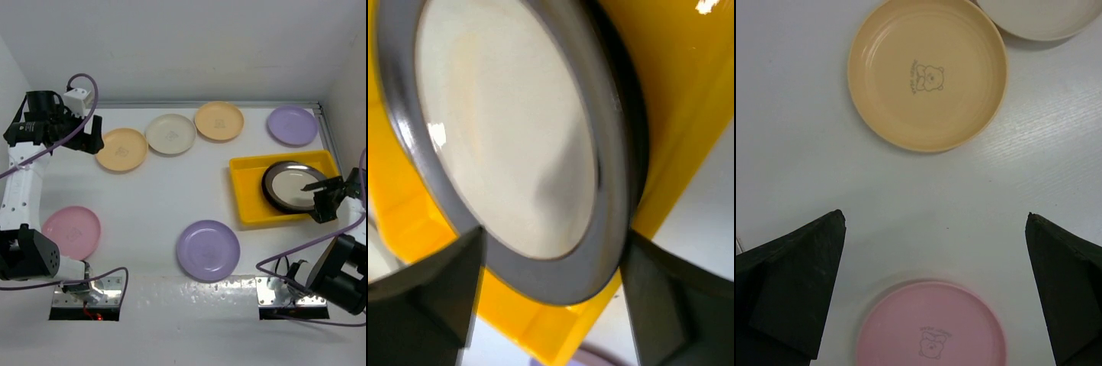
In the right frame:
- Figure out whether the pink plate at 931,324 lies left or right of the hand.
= left
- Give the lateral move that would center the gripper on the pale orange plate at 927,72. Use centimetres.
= 2.2 left
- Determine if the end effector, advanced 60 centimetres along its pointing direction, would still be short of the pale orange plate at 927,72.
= no
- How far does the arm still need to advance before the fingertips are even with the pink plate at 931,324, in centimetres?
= 3.2
